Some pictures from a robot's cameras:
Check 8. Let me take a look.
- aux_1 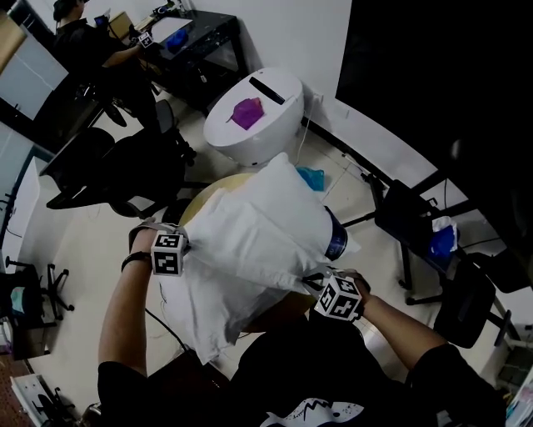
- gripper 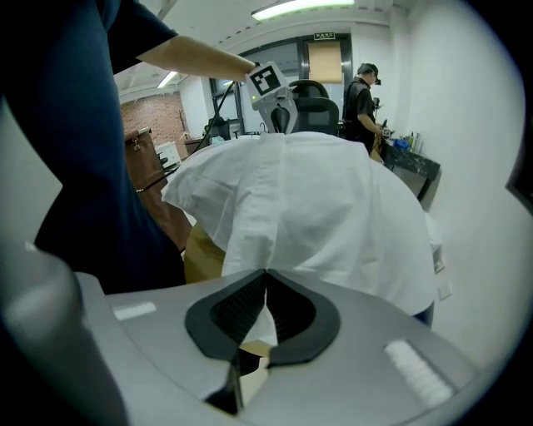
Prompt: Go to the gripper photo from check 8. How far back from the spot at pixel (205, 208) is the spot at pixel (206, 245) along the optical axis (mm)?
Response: Around 101 millimetres.

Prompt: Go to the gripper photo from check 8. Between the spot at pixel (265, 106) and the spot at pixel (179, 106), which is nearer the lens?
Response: The spot at pixel (265, 106).

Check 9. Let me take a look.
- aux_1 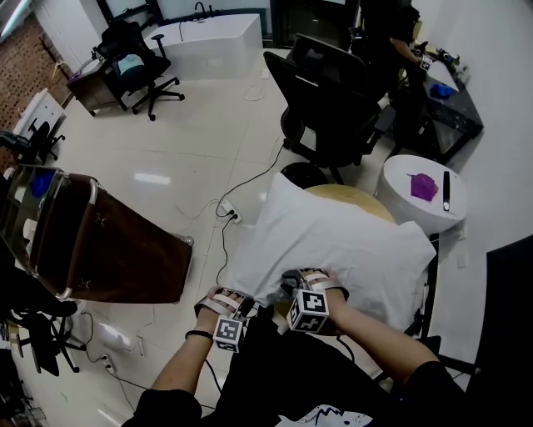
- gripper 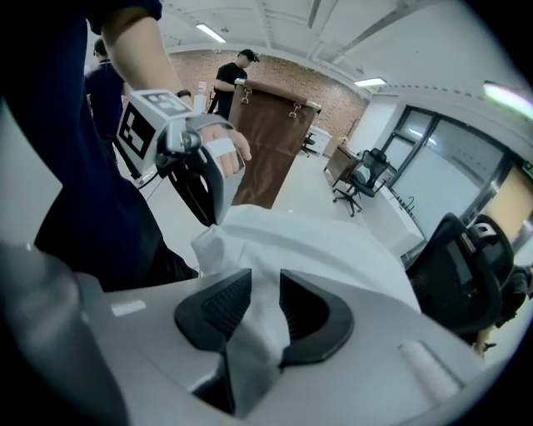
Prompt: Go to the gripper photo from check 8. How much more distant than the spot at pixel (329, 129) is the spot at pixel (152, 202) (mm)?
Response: Around 92 millimetres.

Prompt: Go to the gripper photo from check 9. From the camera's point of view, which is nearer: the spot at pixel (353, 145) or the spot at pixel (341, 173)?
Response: The spot at pixel (341, 173).

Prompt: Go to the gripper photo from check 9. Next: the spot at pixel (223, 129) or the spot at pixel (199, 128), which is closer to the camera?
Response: The spot at pixel (199, 128).

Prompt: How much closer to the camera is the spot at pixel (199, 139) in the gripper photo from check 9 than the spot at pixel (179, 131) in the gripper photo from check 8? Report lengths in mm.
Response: 3217 millimetres.

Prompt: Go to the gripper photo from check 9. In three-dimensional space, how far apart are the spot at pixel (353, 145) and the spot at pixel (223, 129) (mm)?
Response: Around 4552 millimetres.

